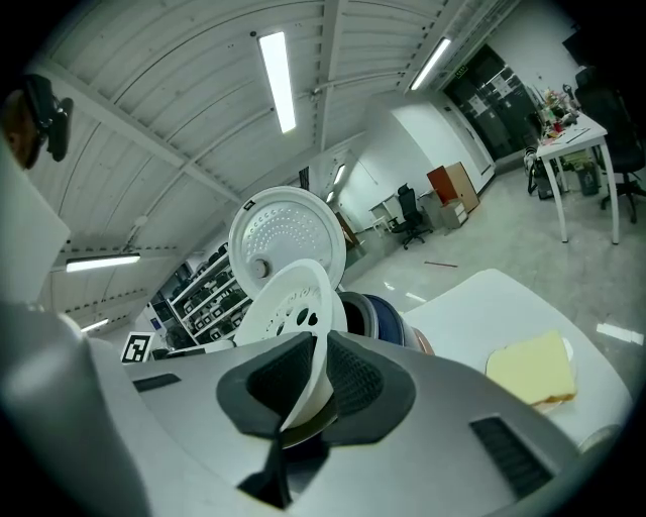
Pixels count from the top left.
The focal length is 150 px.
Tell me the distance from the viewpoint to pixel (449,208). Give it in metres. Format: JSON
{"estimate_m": 1.955}
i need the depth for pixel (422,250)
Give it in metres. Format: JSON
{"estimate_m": 2.180}
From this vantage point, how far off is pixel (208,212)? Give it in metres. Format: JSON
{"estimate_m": 2.659}
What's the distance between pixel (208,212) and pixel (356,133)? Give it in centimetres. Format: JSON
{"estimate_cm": 370.8}
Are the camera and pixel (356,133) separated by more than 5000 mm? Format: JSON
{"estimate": false}
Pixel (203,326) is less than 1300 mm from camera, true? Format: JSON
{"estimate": false}
